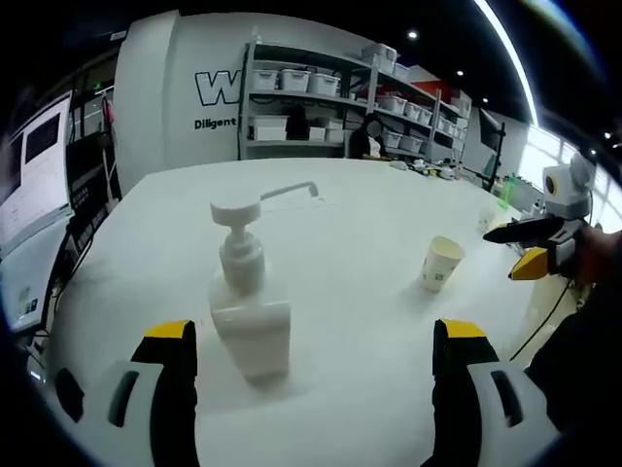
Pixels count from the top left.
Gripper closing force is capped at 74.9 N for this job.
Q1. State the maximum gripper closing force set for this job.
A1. The gripper closing force is capped at 74.9 N.

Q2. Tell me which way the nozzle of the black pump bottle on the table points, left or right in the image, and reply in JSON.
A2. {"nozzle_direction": "right", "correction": "the pump bottle is white, not black"}

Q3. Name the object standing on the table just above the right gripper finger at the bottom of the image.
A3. A small paper cup

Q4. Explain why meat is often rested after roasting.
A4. Resting lets the juices redistribute so that less runs out when the meat is carved.

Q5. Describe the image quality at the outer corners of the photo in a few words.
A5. Dark, with fisheye distortion

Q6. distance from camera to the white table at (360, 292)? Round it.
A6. 0.3 metres

